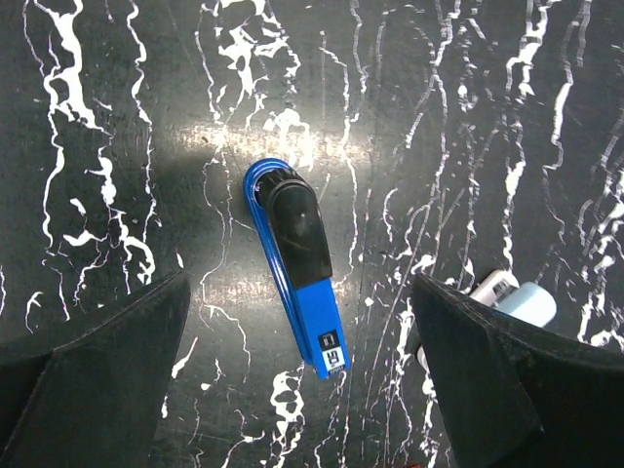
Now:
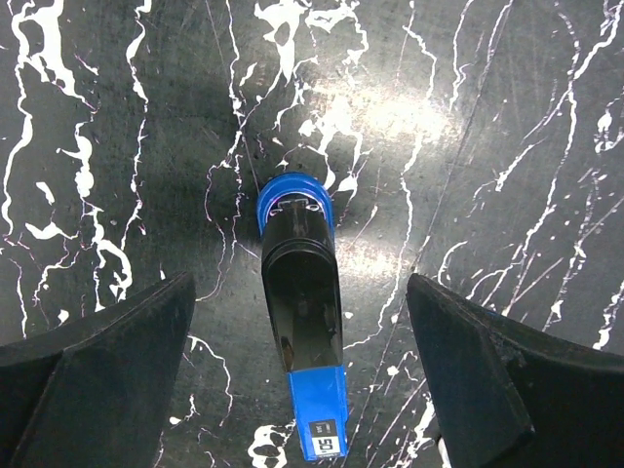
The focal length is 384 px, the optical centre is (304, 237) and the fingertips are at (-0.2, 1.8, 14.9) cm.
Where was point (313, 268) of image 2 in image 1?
[302, 197]
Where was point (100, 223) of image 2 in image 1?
[125, 224]
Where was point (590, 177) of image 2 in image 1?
[465, 129]
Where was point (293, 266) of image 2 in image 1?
[288, 198]
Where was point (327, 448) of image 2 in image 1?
[334, 361]
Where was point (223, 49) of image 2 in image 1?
[201, 79]
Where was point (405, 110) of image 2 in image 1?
[333, 102]
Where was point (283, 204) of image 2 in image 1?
[265, 175]
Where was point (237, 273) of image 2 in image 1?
[237, 244]
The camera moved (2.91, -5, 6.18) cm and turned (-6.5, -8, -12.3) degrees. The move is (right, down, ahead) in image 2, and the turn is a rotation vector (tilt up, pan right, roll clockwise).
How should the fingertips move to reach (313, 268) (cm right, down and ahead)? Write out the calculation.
Same point in image 1: (302, 197)
Lens distortion: small
Corrected for the turn = (302, 197) rotated by (6.5, 8, 12.3) degrees = (370, 158)
Disparity in y = 158 - 268 = -110 px
Pixels from centre = 158 - 237 = -79 px
Depth = (focal length × move down - pixels from centre × move ahead) / disparity = (384 × (-5) - (-79) × 6.18) / (-110) = (-1920 - (-488.22)) / (-110) = -1431.78 / (-110) = 13.0 cm
Right of the camera = (x - centre x) × depth / focal length = (313 - 304) × 13.0 / 384 = 0.3 cm
Down from the camera = (y - centre y) × depth / focal length = (268 - 237) × 13.0 / 384 = 1.0 cm
From the fingertips = (right, down, depth) - fingertips = (0.3, 1.0, 13.0) - (-0.2, 1.8, 14.9) = (0.5, -0.8, -1.9) cm
Is that point where the fingertips would close? no
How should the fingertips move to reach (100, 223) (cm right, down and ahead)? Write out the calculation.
Same point in image 1: (125, 224)
Lens distortion: small
Corrected for the turn = (125, 224) rotated by (6.5, 8, 12.3) degrees = (195, 151)
Disparity in x = 195 - 100 = 95 px
Pixels from centre = 195 - 304 = -109 px
Depth = (focal length × move right - pixels from centre × move ahead) / disparity = (384 × 2.91 - (-109) × 6.18) / 95 = (1117.44 - (-673.62)) / 95 = 1791.06 / 95 = 18.9 cm
Right of the camera = (x - centre x) × depth / focal length = (100 - 304) × 18.9 / 384 = -10.0 cm
Down from the camera = (y - centre y) × depth / focal length = (223 - 237) × 18.9 / 384 = -0.7 cm
From the fingertips = (right, down, depth) - fingertips = (-10.0, -0.7, 18.9) - (-0.2, 1.8, 14.9) = (-9.8, -2.5, 4.0) cm
Is that point where the fingertips would close? no
